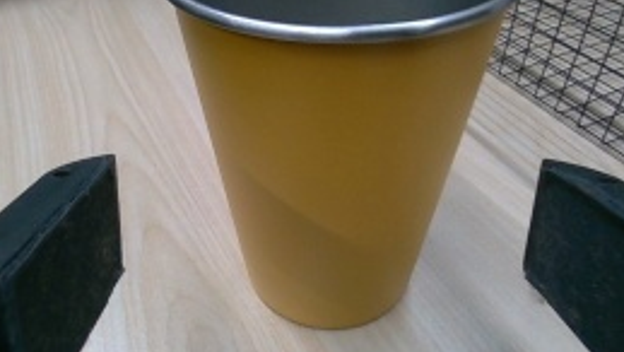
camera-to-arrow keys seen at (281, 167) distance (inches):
Arrow keys not visible
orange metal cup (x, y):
(340, 97)
